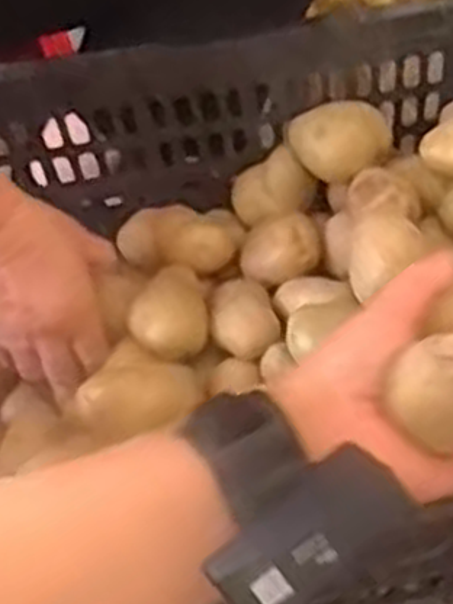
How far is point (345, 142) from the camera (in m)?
0.738
